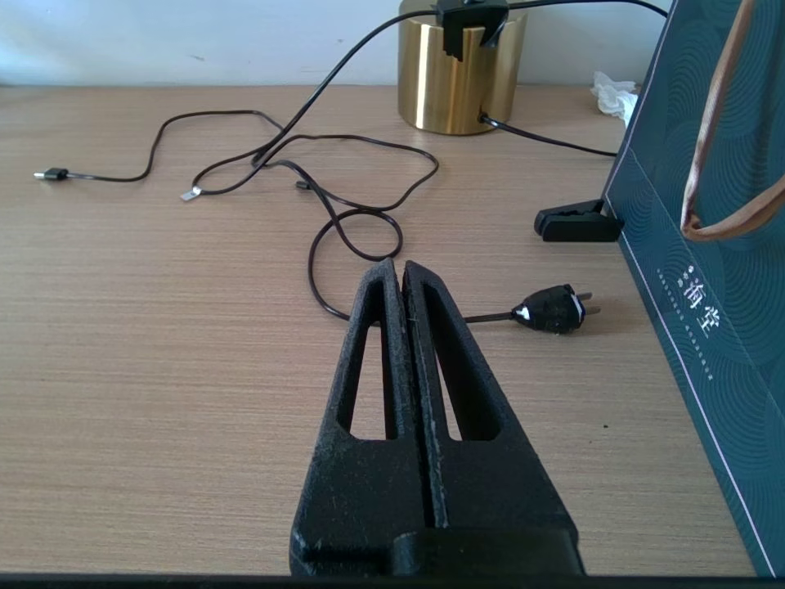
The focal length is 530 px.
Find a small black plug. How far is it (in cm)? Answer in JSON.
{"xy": [551, 312], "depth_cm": 34.1}
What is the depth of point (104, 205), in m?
0.460
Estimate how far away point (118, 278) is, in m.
0.397
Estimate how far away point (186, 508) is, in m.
0.277
